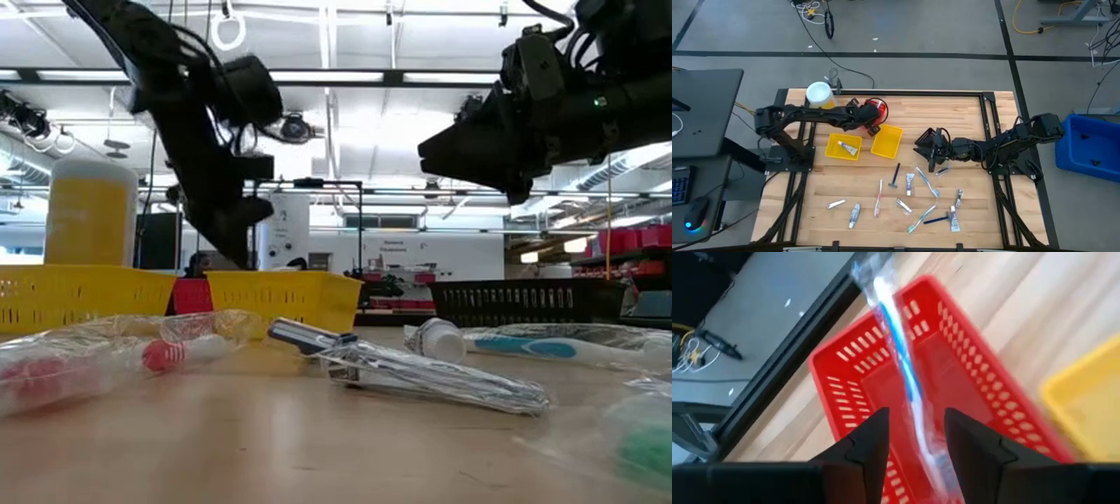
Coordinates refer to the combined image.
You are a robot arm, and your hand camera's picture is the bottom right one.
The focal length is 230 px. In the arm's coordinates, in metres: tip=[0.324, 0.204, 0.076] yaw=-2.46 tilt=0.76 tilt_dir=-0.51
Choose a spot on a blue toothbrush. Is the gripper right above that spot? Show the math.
Blue toothbrush: at (906, 374)
Going straight down, the gripper lands at: (939, 432)
Gap right in the image ≈ -0.015 m
Gap up in the image ≈ 0.037 m
Image right, in the arm's axes = (cos(yaw), sin(yaw)) = (cos(-2.46), sin(-2.46)) = (-0.777, -0.630)
Image up, in the arm's axes = (-sin(yaw), cos(yaw)) = (0.630, -0.777)
Move = gap right * image right + gap up * image up = -0.015 * (-0.777, -0.630) + 0.037 * (0.630, -0.777) = (0.035, -0.019) m
New position = tip + move = (0.324, 0.204) + (0.035, -0.019) = (0.359, 0.185) m
Length of the move = sqrt(0.035^2 + (-0.019)^2) = 0.040 m
Lined up (within 0.02 m)? 0.040 >= 0.02, so no
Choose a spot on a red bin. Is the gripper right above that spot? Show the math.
Red bin: at (966, 385)
Going straight down, the gripper lands at: (939, 432)
Gap right in the image ≈ 0.022 m
Gap up in the image ≈ 0.039 m
Image right, in the arm's axes = (cos(yaw), sin(yaw)) = (cos(-2.46), sin(-2.46)) = (-0.777, -0.630)
Image up, in the arm's axes = (-sin(yaw), cos(yaw)) = (0.630, -0.777)
Move = gap right * image right + gap up * image up = 0.022 * (-0.777, -0.630) + 0.039 * (0.630, -0.777) = (0.007, -0.044) m
New position = tip + move = (0.324, 0.204) + (0.007, -0.044) = (0.331, 0.160) m
Length of the move = sqrt(0.007^2 + (-0.044)^2) = 0.045 m
Lined up (within 0.02 m)? 0.045 >= 0.02, so no
